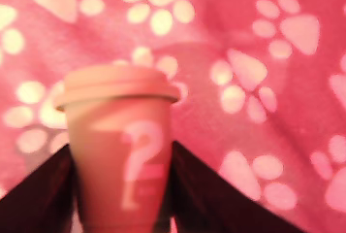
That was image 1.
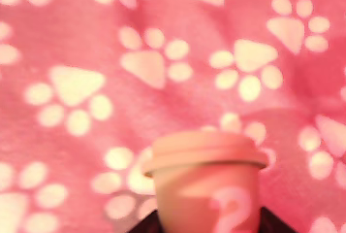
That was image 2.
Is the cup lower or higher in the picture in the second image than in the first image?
lower
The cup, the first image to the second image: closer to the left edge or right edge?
right edge
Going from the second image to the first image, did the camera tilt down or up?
down
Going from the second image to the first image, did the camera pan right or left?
right
